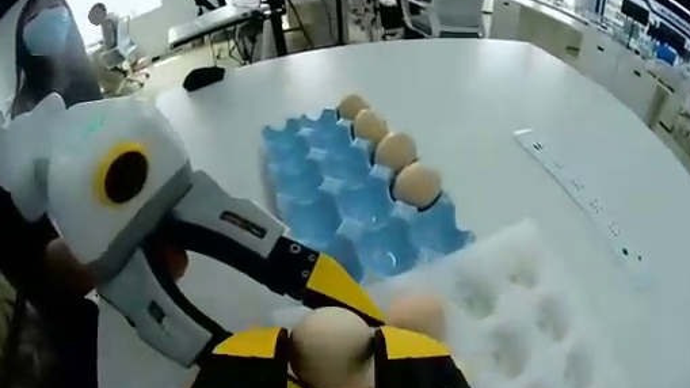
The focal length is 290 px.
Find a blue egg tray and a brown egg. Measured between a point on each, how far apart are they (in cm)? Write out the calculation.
Blue egg tray: pixel (332, 198), depth ≈ 24.6 cm
Brown egg: pixel (396, 152), depth ≈ 26.9 cm
Offset across the image ≈ 7.6 cm
Depth offset = 26.9 - 24.6 = 2.3 cm
Total distance = sqrt(offset across the image^2 + depth offset^2) = sqrt(7.6^2 + 2.3^2) = 7.9 cm
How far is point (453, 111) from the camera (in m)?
0.401
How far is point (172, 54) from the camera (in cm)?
361.8
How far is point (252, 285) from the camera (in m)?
0.234
